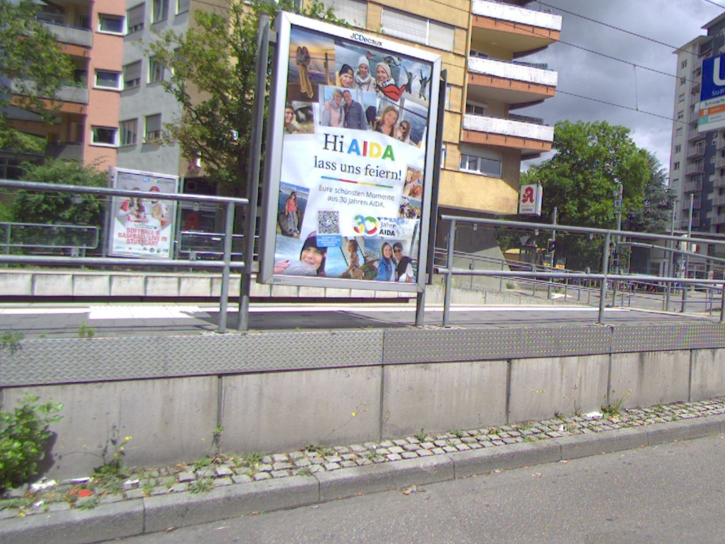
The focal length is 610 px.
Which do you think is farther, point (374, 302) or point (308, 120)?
point (374, 302)

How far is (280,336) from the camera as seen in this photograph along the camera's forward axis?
4.42 meters

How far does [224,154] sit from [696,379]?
2166 centimetres

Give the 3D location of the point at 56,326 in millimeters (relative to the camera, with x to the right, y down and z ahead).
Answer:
(-2010, 350, 4398)

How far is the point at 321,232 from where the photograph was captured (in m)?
4.65

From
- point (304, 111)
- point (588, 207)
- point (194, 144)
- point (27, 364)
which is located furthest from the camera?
point (588, 207)

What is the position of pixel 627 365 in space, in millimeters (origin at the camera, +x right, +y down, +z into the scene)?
(2630, 894, 5778)

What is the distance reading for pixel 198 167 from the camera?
27271 millimetres

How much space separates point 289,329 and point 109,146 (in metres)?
32.1

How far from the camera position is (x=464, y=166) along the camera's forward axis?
3034 cm

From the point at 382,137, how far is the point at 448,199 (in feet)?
84.2

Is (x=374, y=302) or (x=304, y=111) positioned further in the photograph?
(x=374, y=302)

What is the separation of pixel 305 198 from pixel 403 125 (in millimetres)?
975

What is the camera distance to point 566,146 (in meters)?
39.0

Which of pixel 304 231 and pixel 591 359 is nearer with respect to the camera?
pixel 304 231

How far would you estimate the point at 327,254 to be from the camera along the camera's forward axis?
4.66 m

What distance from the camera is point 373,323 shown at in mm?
5061

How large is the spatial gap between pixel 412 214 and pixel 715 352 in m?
3.97

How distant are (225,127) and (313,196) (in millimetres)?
20115

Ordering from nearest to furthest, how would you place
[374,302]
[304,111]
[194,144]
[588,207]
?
[304,111], [374,302], [194,144], [588,207]

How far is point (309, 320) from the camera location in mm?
5154

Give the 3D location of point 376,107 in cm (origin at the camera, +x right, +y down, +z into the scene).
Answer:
(11, -122, 475)

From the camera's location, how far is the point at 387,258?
4.90 meters
